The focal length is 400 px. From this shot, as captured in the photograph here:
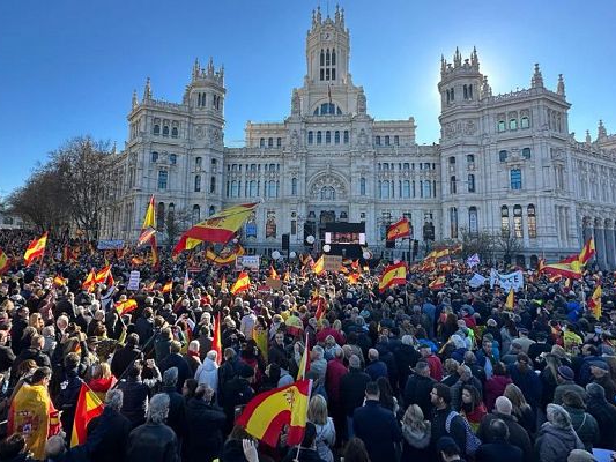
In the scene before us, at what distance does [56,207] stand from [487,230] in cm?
5704

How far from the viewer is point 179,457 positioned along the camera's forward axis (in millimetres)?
5208

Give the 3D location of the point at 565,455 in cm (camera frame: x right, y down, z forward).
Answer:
(304, 267, 496)

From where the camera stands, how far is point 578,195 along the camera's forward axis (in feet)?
201

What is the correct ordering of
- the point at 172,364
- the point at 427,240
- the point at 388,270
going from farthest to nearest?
the point at 427,240 > the point at 388,270 > the point at 172,364

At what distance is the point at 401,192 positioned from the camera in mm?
64887

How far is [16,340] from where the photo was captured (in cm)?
847

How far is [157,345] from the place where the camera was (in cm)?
801

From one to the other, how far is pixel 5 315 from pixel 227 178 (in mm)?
58962

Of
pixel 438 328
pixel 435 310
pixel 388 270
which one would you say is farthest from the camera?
pixel 388 270

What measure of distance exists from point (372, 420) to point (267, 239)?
5799cm

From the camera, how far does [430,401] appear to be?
684 centimetres

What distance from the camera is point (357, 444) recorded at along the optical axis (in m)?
4.23

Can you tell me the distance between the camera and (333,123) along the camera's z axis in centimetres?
6649

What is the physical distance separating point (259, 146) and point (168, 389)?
238 feet

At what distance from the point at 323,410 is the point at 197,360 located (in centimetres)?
356

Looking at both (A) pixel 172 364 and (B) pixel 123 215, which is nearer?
(A) pixel 172 364

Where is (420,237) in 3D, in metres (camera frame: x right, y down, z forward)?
(17.30, 0.98, 63.57)

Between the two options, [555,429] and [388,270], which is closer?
[555,429]

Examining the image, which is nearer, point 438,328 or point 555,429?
point 555,429

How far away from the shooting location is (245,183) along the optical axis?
65.7 meters

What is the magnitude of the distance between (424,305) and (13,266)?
25279 mm

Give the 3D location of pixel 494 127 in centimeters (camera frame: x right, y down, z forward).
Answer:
(2679, -1498, 5982)
